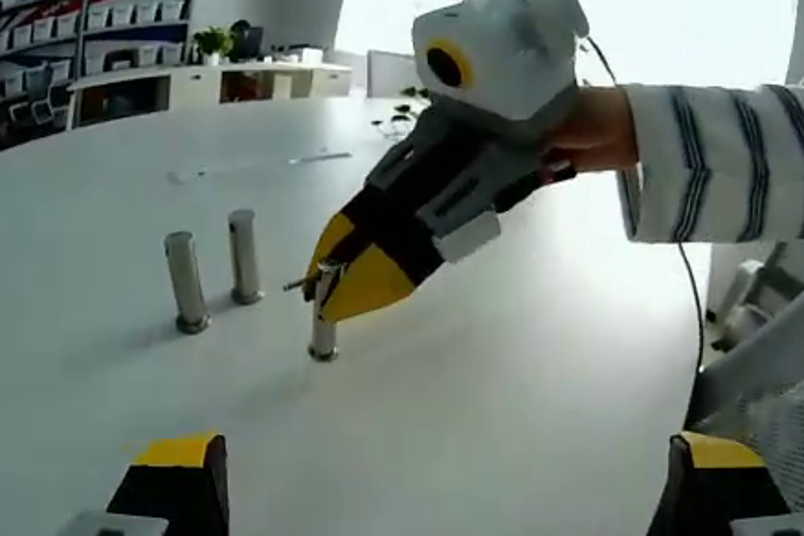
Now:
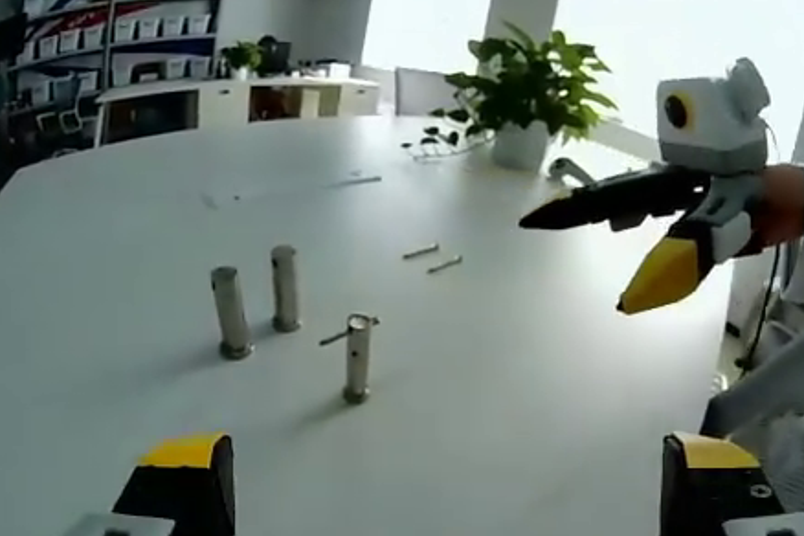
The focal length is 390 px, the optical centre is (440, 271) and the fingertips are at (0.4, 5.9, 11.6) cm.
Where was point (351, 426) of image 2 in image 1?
[318, 393]
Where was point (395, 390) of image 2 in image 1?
[363, 357]
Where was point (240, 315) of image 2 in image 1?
[195, 284]
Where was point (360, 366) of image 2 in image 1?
[327, 325]
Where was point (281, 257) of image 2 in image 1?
[239, 223]
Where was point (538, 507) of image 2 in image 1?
[522, 486]
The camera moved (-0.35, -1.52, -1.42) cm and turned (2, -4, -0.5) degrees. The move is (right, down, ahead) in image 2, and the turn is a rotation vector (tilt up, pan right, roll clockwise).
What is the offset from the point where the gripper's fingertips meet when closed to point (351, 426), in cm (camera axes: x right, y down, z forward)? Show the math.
Same point in image 1: (318, 393)
Lens distortion: too large to triangulate
Depth ~ 22.2 cm
Right of the camera ~ -5.5 cm
Down from the camera ~ 9.6 cm
From the fingertips = (right, down, depth) - fingertips = (-5.5, 9.6, 22.2) - (0.4, 5.9, 11.6) = (-5.9, 3.7, 10.6) cm
Between the fingers? no
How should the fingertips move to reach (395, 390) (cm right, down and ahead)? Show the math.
Same point in image 1: (363, 357)
Lens distortion: too large to triangulate
Depth ~ 25.6 cm
Right of the camera ~ -3.1 cm
Down from the camera ~ 8.1 cm
From the fingertips = (right, down, depth) - fingertips = (-3.1, 8.1, 25.6) - (0.4, 5.9, 11.6) = (-3.5, 2.2, 14.0) cm
Between the fingers? no
